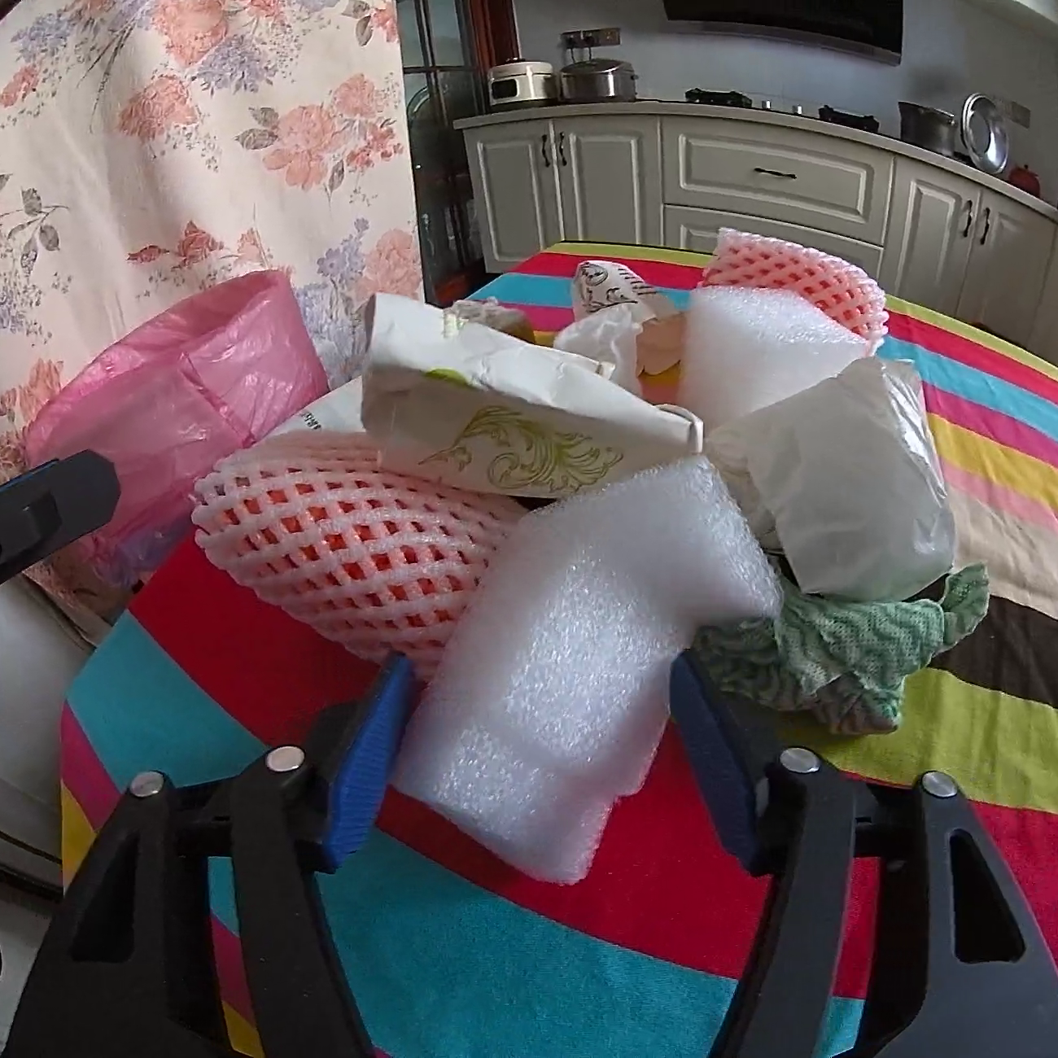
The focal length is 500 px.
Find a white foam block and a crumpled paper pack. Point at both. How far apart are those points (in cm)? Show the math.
White foam block: at (581, 651), depth: about 10.2 cm
Crumpled paper pack: at (524, 422), depth: about 12.7 cm
Gap across the image: about 5.5 cm
Depth gap = 12.7 - 10.2 = 2.5 cm
Distance = sqrt(gap across the image^2 + depth gap^2) = sqrt(5.5^2 + 2.5^2) = 6.0 cm
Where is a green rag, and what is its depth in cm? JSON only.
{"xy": [850, 643], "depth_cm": 11.1}
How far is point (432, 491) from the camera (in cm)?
13.9
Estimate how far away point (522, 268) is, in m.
0.420
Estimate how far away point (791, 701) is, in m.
0.118
